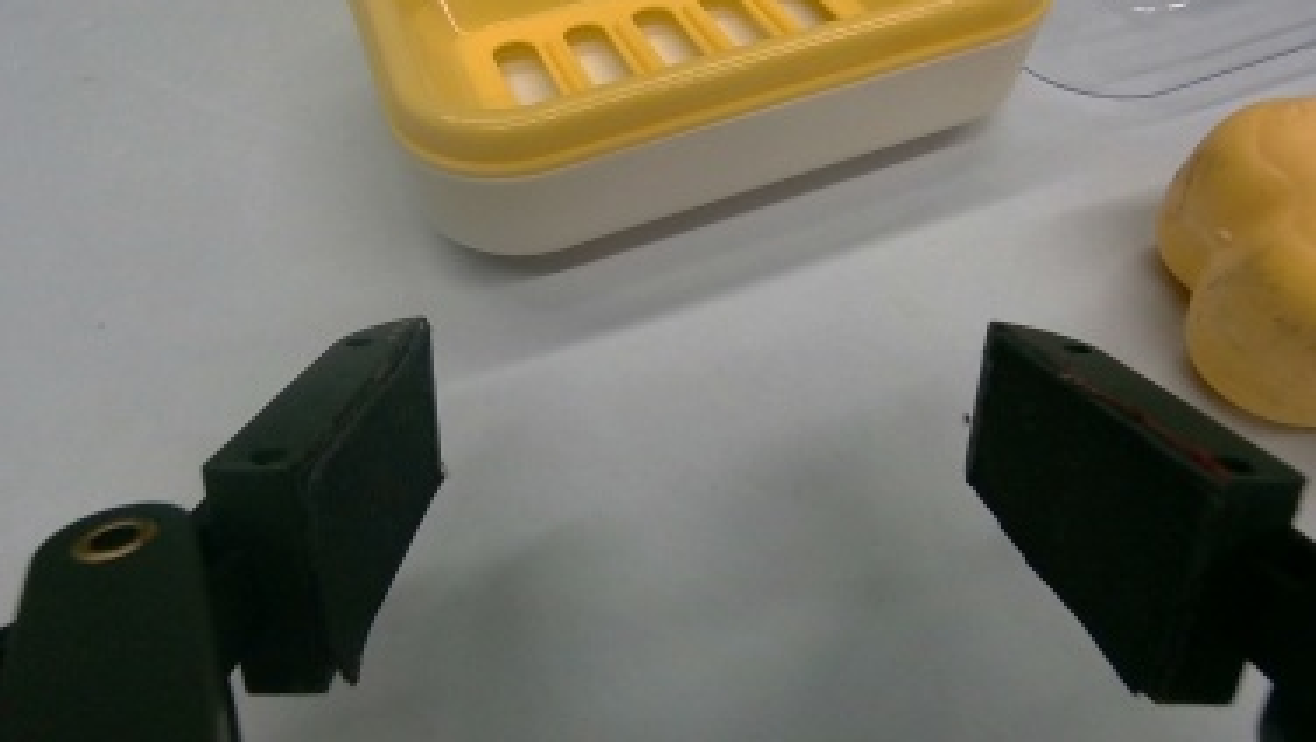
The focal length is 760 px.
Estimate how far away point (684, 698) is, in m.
0.101
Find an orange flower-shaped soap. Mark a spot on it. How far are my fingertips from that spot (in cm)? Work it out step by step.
Where the fingertips would meet: at (695, 373), depth ≈ 11.4 cm
Orange flower-shaped soap: at (1279, 271), depth ≈ 10.5 cm
Forward = object depth - fingertip depth = 10.5 - 11.4 = -0.9 cm
Right of the fingertips ≈ 8.0 cm
Down from the fingertips ≈ -1.5 cm
Total distance = √(forward² + right² + down²) = √((-0.9)² + 8.0² + (-1.5)²) = 8.2 cm
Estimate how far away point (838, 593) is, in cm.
10.8
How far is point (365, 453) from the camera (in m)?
0.075
